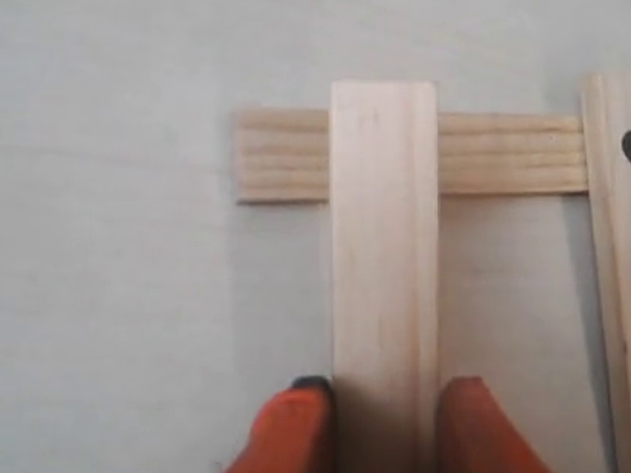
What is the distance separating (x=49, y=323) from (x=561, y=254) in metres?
0.110

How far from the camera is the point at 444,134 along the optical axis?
6.37 inches

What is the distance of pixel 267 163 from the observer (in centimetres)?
15.1

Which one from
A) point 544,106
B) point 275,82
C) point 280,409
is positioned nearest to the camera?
point 280,409

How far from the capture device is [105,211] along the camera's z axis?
0.141 m

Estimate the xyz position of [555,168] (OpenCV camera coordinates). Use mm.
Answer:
(55, -16, 168)

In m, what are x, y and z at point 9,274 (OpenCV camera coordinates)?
(-0.052, 0.006, 0.135)

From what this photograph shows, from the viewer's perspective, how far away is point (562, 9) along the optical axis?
0.612ft

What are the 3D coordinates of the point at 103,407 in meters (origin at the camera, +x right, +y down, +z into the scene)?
(-0.037, 0.030, 0.136)

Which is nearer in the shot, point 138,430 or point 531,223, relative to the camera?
point 138,430

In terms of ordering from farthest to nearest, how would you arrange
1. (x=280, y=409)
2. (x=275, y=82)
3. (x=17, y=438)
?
(x=275, y=82), (x=17, y=438), (x=280, y=409)

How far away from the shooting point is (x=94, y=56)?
14.5cm

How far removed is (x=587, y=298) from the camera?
0.173 metres

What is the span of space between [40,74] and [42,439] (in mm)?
64

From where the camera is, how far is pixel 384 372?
4.36 inches

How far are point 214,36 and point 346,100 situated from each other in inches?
1.98

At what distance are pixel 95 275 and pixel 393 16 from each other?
85mm

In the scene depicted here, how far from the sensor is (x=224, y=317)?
0.146 m

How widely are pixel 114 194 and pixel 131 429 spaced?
42mm

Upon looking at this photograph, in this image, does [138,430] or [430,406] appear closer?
[430,406]

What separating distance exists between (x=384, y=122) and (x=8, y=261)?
0.069 metres

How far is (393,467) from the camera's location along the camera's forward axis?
0.324 ft

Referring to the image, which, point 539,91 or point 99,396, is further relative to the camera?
point 539,91
